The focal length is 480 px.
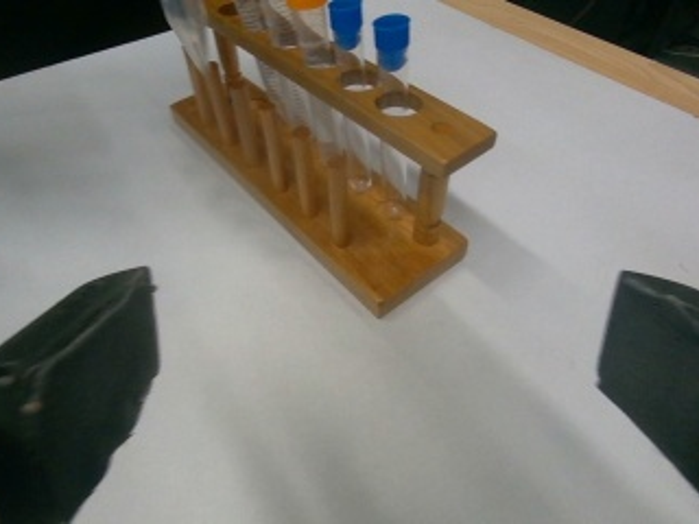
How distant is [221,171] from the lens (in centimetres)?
33.2

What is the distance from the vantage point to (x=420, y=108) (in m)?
0.229

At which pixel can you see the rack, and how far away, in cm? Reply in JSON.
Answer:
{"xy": [392, 252], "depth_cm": 26.1}

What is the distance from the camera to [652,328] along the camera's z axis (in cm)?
7.5

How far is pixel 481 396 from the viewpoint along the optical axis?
0.224 meters

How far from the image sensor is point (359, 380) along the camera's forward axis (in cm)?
22.8

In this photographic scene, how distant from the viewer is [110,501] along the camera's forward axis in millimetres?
193

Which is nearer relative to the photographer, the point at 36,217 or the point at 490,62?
the point at 36,217

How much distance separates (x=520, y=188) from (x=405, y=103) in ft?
0.395

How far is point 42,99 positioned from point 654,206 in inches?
18.85

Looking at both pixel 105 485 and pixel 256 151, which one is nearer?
pixel 105 485

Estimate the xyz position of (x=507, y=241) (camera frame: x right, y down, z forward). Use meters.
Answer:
(0.094, -0.012, 0.287)

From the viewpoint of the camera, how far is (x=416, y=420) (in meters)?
0.217

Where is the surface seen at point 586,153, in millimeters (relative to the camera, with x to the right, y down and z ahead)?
(166, -76, 338)

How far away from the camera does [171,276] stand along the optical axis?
0.888 ft

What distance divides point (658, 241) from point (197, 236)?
27.6 centimetres

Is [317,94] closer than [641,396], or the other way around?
[641,396]

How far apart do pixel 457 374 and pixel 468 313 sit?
0.037 meters
